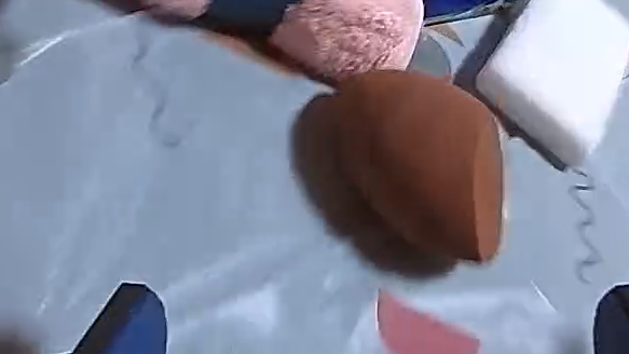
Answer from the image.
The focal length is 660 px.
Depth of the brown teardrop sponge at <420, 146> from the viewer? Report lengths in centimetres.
Somewhere near 20.6 centimetres.
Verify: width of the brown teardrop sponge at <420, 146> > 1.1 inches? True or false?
True
